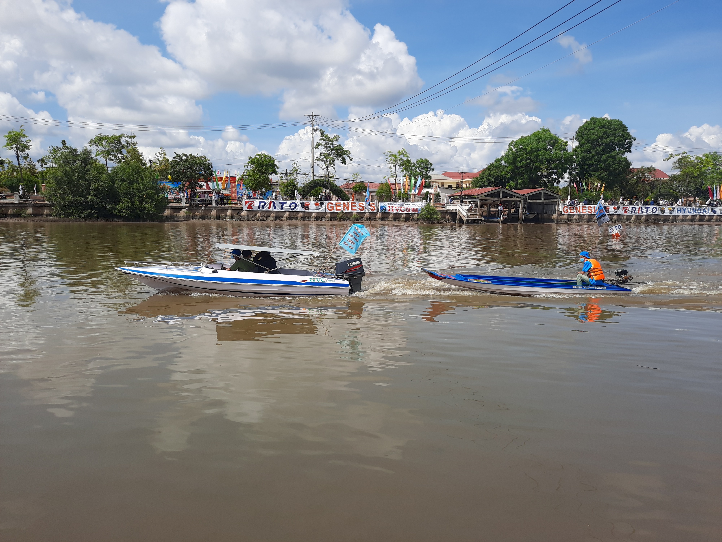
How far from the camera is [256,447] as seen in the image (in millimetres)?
5254

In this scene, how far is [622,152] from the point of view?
76625 millimetres

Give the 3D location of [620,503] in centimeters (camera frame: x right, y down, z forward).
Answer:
(261, 233, 439)

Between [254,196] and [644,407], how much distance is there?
70.2 m

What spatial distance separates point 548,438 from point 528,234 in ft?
137

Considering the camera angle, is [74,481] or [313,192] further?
[313,192]

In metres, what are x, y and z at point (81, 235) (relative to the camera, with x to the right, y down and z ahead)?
(-21.02, -2.67, 32.84)

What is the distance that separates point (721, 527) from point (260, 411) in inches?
205

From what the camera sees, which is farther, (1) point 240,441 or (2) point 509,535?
(1) point 240,441

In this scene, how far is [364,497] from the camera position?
14.6 feet

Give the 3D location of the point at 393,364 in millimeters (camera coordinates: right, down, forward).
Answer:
(599, 1722, 8039)

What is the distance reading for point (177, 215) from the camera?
55.1 metres

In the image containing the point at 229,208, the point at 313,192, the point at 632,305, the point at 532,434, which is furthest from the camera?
the point at 313,192

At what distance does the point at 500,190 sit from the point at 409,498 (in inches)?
2468

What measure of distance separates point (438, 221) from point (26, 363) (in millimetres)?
56403

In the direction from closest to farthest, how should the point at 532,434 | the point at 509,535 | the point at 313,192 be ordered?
the point at 509,535 → the point at 532,434 → the point at 313,192

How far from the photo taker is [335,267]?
14.5m

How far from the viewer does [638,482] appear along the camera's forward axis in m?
4.70

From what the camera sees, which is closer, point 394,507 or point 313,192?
point 394,507

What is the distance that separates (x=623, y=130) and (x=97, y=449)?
294 ft

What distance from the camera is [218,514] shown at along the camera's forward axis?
4.17m

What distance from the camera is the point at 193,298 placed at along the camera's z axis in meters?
13.7

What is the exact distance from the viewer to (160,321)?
10.9 meters
